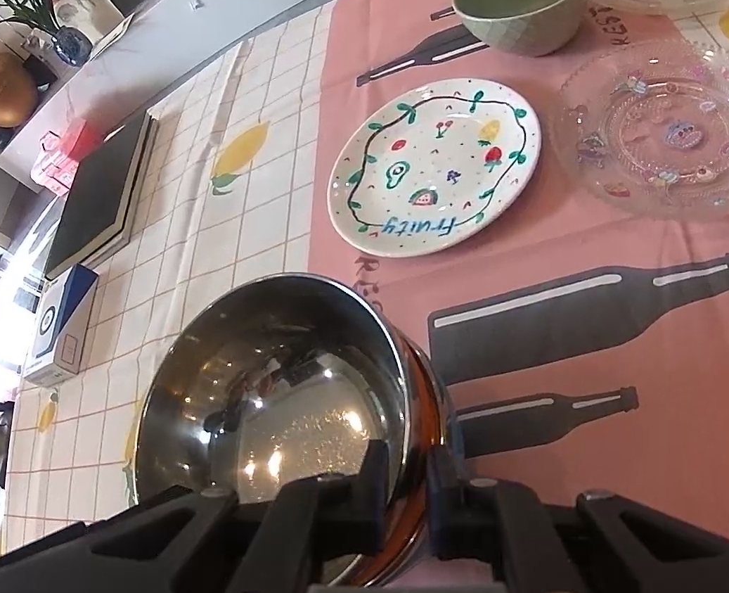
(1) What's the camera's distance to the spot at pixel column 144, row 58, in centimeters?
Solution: Close to 166.6 cm.
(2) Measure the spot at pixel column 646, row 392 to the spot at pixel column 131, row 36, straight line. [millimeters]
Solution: It's about 1940 mm.
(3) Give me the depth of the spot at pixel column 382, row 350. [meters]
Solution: The depth is 0.163 m.
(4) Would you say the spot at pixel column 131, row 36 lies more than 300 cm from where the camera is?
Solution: no
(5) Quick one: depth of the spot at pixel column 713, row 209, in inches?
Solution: The spot at pixel column 713, row 209 sits about 8.7 in away.
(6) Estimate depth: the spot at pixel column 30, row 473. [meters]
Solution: I'd estimate 0.438 m.
